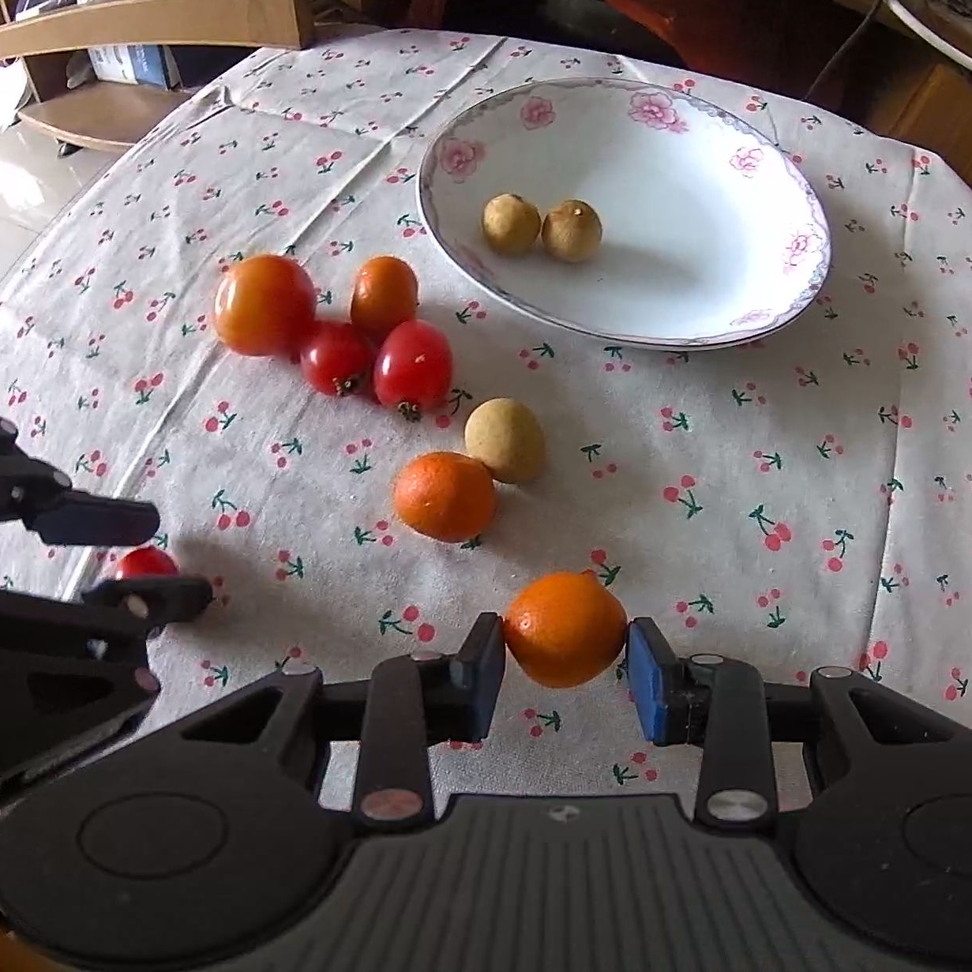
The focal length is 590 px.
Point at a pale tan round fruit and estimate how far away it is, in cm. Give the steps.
Position in the image: (506, 440)
Edges: (475, 410), (542, 470)
Apparent size = √((542 − 475)² + (470 − 410)²) = 90 px
True size ≈ 3.1 cm
Depth = focal length × true size ÷ apparent size = 590 × 3.1 ÷ 90 = 20.3 cm
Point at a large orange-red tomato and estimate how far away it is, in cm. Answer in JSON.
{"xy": [265, 304], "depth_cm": 19.0}
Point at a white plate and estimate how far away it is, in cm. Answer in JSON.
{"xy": [718, 286], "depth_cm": 24.4}
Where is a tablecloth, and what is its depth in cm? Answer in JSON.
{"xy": [718, 436], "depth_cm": 22.7}
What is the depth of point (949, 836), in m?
0.04
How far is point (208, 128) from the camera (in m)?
0.27
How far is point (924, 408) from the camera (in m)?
0.24
